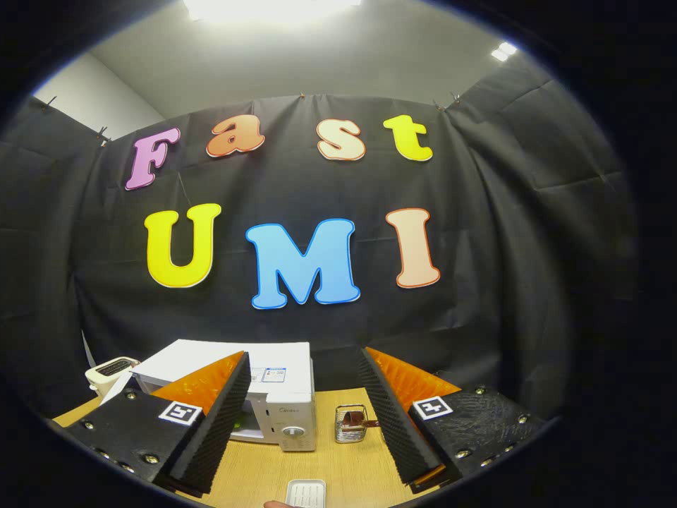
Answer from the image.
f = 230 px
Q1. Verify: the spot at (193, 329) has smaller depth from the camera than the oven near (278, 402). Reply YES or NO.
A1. NO

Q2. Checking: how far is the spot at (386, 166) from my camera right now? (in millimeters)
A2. I'd say 780 mm.

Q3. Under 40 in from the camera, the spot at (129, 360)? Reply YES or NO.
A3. YES

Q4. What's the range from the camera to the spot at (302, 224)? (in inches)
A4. The spot at (302, 224) sits about 27.9 in away.

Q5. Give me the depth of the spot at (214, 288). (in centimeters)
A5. Maybe 63.9 cm.

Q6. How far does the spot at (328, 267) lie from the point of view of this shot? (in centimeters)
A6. Its depth is about 71.6 cm.

